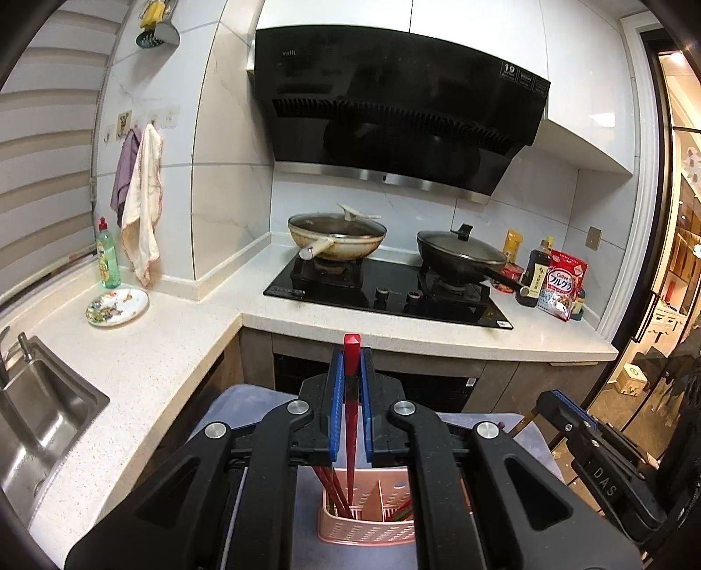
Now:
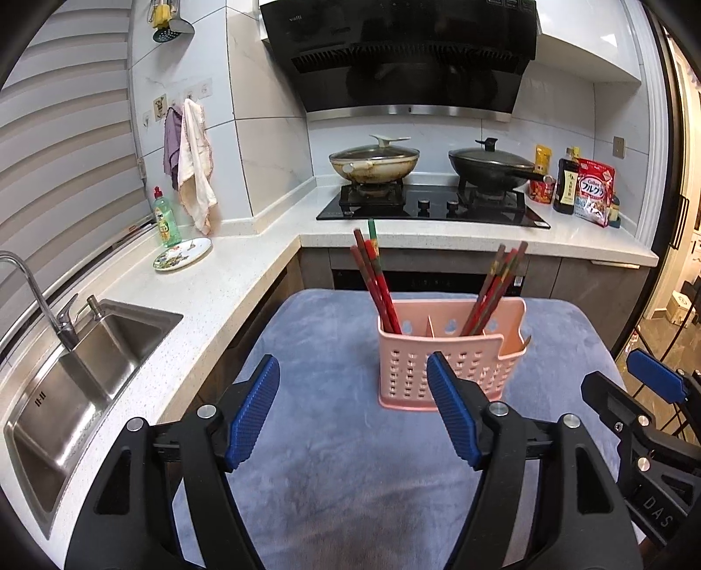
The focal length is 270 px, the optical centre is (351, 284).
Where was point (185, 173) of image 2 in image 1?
[131, 215]
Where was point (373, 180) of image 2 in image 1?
[331, 257]
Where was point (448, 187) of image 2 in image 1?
[409, 266]
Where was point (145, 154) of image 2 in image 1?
[99, 174]
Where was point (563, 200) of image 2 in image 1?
[529, 293]
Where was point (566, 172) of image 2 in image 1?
[537, 265]
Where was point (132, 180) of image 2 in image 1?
[82, 201]
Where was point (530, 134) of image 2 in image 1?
[503, 217]
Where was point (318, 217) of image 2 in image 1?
[265, 292]
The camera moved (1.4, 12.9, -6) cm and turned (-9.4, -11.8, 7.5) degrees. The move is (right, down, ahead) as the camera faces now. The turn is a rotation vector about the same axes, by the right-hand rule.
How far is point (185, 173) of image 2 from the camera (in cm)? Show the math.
In image 1: (131, 215)
Lens distortion: too large to triangulate
Depth ≈ 63.0 cm
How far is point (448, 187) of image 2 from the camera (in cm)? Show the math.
In image 1: (409, 266)
Lens distortion: too large to triangulate
Depth ≈ 103.7 cm
